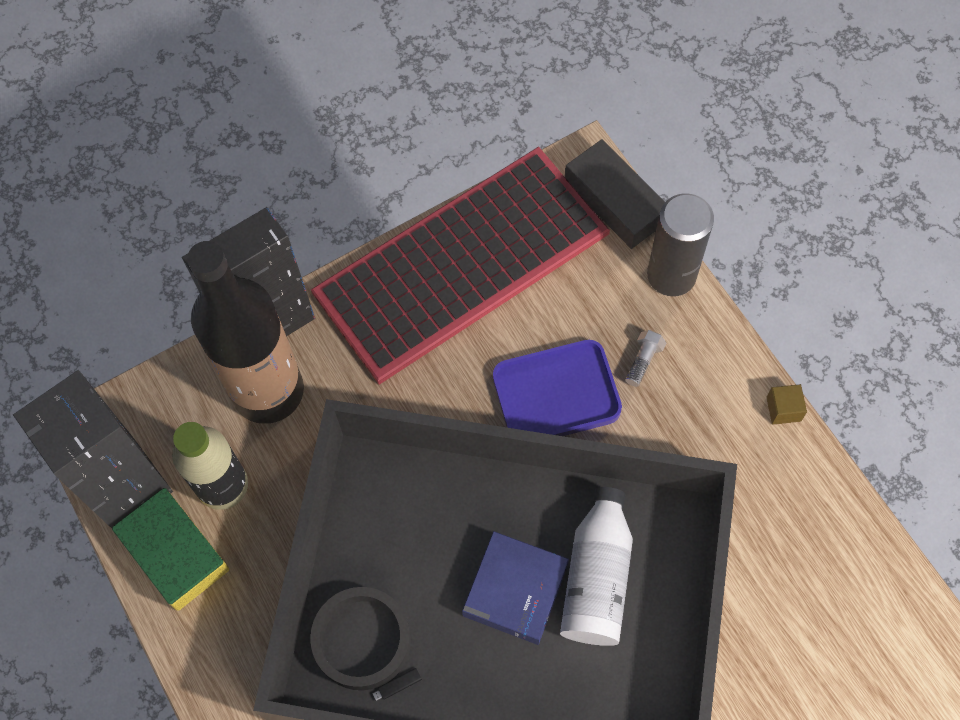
Give me the range from the camera to the spot at pixel (19,548). Answer in centimetres. Leave out the unit. Answer: 216
What is the depth value of the box located at (615,193) in centimetres? Leave out the unit. Answer: 139
Figure out whether the spot at pixel (402,207) or the bottle located at (209,465) is nearer the camera. Answer: bottle located at (209,465)
distance from the spot at pixel (847,629) to the box located at (615,193) in centimetres? Leave out the unit. Answer: 51
I'd like the distance from the camera to the spot at pixel (4,215). Answer in centimetres. Leave out the unit. Answer: 240
Can you tell how far the spot at pixel (590,685) is from the camera in centimetres? Leave out the unit. Answer: 122
Distance to the spot at pixel (38,461) exceeds distance to the spot at pixel (847,629) by how much in centimetres? Leave out the unit. Answer: 97
